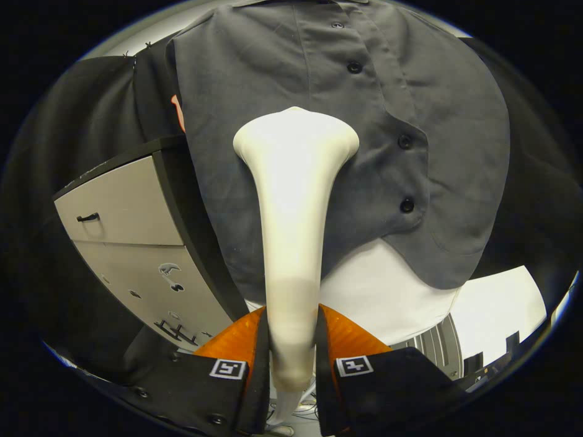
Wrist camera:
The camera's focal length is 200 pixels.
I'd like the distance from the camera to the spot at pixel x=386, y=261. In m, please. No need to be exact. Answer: 0.22 m
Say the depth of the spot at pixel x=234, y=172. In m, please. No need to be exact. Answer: 0.19 m
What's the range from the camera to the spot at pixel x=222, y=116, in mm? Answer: 183 mm
